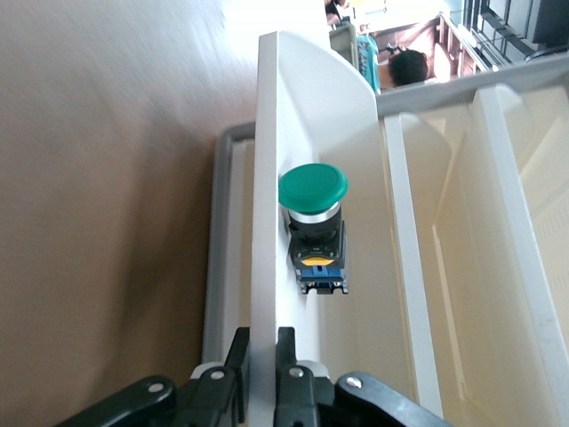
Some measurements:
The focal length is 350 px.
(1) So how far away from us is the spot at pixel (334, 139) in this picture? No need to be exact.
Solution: Close to 0.30 m.
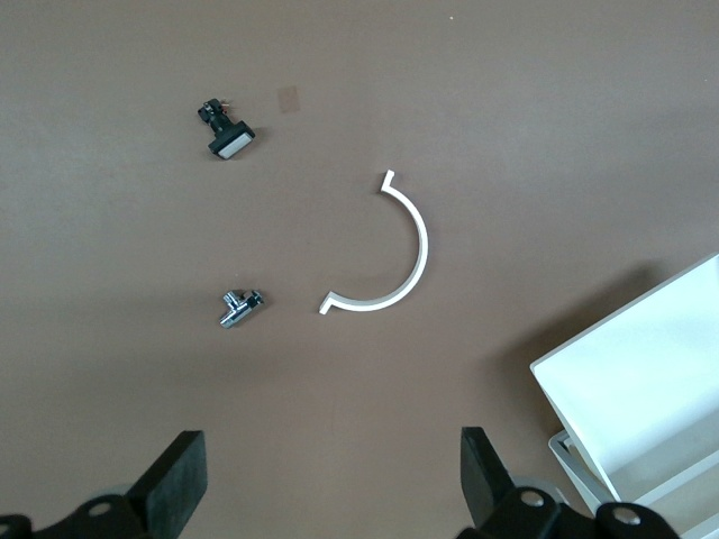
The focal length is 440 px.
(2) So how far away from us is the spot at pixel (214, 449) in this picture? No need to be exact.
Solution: Close to 0.59 m.
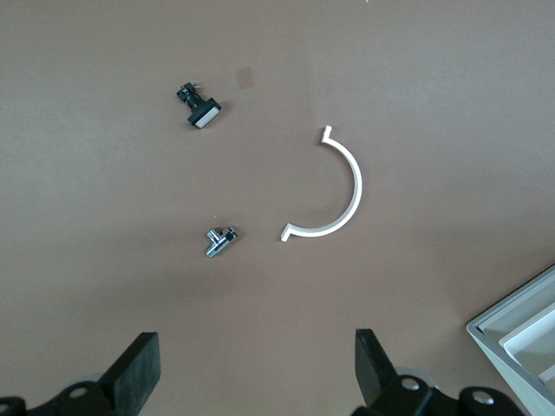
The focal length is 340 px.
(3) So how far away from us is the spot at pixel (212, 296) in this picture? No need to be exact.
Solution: Close to 0.58 m.
